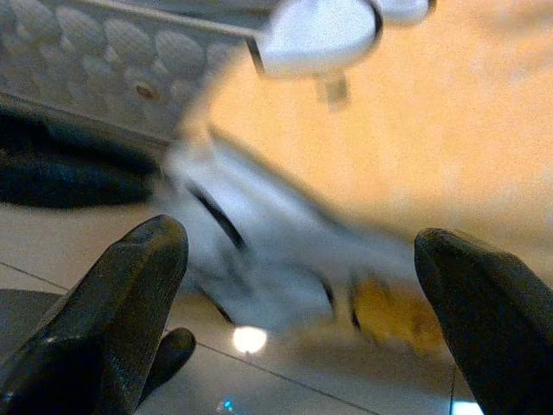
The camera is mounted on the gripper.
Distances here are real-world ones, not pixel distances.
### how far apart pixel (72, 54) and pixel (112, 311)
About 25.7 inches

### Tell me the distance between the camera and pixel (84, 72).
About 23.7 inches

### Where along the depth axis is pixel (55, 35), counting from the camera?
About 21.7 inches

